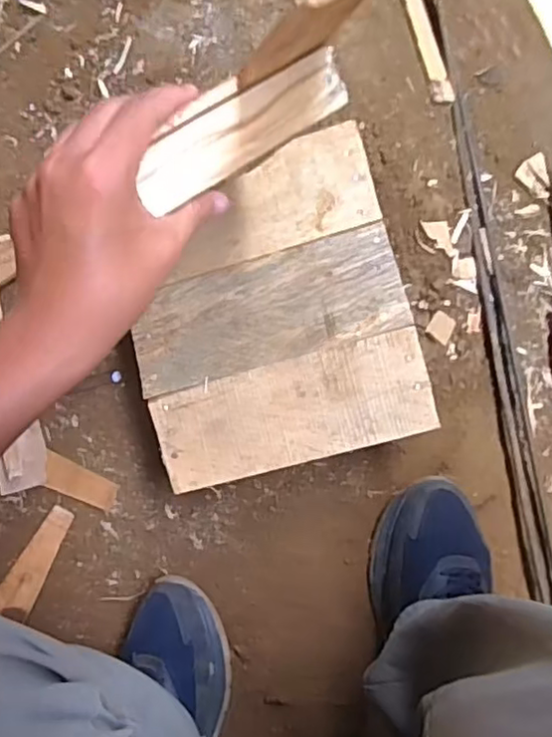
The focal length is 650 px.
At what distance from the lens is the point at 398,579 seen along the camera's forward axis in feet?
1.93

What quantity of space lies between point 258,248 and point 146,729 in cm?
41.5

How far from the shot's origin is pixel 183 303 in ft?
1.86

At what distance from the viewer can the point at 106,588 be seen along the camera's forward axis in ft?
2.22

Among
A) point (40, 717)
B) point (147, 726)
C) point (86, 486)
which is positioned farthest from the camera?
point (86, 486)

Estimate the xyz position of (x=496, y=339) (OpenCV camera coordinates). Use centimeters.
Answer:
(21.8, -2.2, 69.8)

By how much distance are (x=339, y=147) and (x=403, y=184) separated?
117mm

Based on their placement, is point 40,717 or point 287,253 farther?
point 287,253

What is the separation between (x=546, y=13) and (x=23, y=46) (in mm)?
678

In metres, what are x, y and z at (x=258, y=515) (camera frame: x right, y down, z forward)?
(-0.020, 0.149, 0.628)

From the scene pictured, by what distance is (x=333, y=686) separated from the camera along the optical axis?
59.5cm

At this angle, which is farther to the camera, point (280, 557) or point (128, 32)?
point (128, 32)

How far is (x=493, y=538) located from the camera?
67.2 cm

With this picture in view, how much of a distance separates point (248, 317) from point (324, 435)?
120mm

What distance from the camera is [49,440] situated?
67.9cm

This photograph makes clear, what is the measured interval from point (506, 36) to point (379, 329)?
320mm

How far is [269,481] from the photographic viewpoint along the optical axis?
63.0cm

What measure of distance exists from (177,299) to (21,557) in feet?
1.07

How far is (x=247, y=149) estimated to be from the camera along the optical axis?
0.39 m

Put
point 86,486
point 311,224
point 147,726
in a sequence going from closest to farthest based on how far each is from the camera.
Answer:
point 147,726 < point 311,224 < point 86,486

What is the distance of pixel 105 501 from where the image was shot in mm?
659

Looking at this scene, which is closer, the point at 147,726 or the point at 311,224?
the point at 147,726

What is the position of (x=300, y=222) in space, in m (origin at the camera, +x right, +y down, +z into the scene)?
(0.017, -0.118, 0.583)
